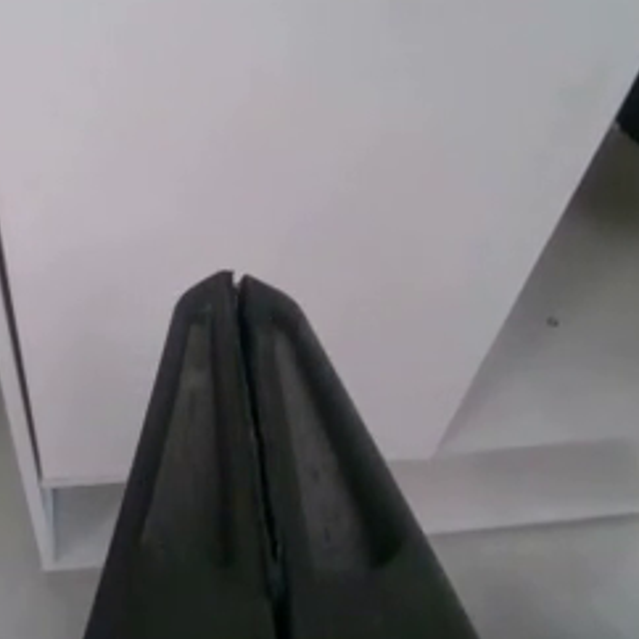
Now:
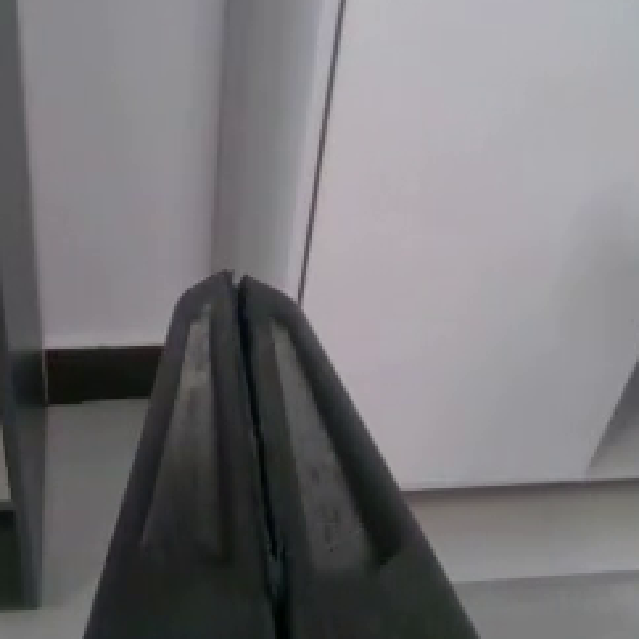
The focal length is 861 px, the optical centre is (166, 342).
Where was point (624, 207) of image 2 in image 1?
[462, 167]
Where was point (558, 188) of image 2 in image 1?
[360, 146]
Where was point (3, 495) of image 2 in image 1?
out of view
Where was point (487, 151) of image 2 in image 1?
[240, 101]
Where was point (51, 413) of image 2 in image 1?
out of view
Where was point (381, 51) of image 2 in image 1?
out of view
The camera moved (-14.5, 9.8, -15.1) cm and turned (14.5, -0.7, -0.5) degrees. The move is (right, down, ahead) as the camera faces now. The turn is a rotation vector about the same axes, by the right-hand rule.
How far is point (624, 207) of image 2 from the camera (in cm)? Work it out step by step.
In image 1: (462, 167)
Lens distortion: small
Corrected for the turn = (462, 167) rotated by (-14.5, 0.7, 0.5) degrees = (469, 390)
Shift in y = 390 - 207 = 183 px
Pixels from centre = 390 - 342 = 48 px
Depth = (focal length * move down - pixels from centre * move ahead) / shift = (861 * 9.8 - 48 * (-15.1)) / 183 = (8437.8 - (-724.8)) / 183 = 9162.6 / 183 = 50.1 cm
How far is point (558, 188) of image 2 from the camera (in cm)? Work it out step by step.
In image 1: (360, 146)
Lens distortion: small
Corrected for the turn = (360, 146) rotated by (-14.5, 0.7, 0.5) degrees = (367, 369)
Shift in x = 367 - 558 = -191 px
Pixels from centre = 367 - 166 = 201 px
Depth = (focal length * move right - pixels from centre * move ahead) / shift = (861 * (-14.5) - 201 * (-15.1)) / (-191) = (-12484.5 - (-3035.1)) / (-191) = -9449.4 / (-191) = 49.5 cm
